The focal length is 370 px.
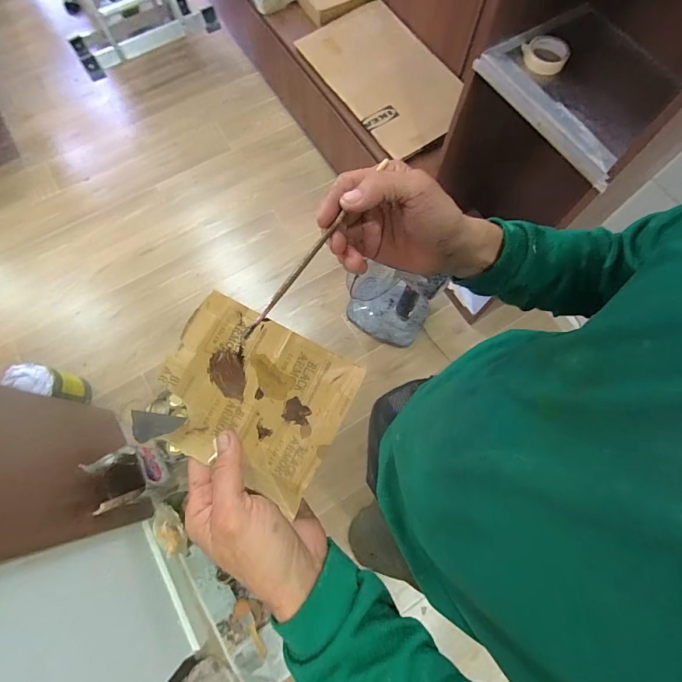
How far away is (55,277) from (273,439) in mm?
1752

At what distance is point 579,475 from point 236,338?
251 millimetres

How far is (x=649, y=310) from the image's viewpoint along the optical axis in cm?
23.9

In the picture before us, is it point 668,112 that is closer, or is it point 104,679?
point 668,112

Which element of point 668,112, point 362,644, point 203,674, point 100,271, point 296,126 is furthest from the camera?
point 296,126

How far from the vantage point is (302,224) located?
1.665 m

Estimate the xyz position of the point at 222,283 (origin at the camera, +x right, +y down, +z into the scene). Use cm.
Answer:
(-49.2, -23.9, 155.4)

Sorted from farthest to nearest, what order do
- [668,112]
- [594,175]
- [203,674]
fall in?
[203,674], [594,175], [668,112]

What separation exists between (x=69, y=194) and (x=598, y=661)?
2231 millimetres

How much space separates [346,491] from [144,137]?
6.097ft

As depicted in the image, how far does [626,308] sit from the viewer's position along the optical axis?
26.4 centimetres

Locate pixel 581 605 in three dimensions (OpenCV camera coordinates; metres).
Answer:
(0.135, 0.149, 0.210)

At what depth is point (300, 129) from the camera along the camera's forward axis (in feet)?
5.763

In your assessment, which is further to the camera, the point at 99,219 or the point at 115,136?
the point at 115,136

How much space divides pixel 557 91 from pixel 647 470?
3.197 feet

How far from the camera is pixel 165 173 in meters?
1.724

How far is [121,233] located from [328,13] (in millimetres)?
1235

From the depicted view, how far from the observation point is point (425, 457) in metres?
0.398

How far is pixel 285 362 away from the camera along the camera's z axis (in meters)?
0.277

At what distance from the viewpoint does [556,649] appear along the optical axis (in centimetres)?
22.0

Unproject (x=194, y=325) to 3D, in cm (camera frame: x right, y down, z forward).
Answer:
(-11.2, -1.2, 28.6)

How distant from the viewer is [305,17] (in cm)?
146.6

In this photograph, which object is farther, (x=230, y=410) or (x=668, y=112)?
(x=668, y=112)
